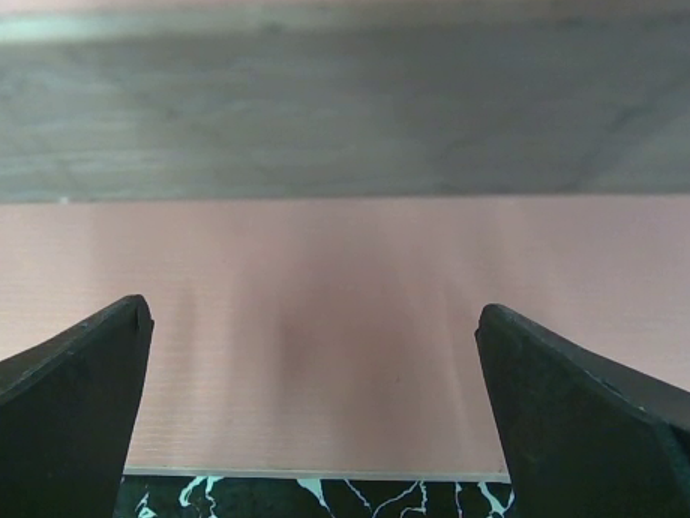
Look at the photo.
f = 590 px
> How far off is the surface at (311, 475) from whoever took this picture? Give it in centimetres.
Approximately 18.7 centimetres.
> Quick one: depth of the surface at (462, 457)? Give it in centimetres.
Maybe 18.3 centimetres.
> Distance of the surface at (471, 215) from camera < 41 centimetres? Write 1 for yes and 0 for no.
1
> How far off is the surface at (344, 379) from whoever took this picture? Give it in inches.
Close to 7.6 inches.
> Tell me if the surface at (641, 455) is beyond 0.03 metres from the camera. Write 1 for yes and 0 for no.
1
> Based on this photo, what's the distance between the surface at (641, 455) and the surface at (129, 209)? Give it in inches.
I get 7.6 inches.
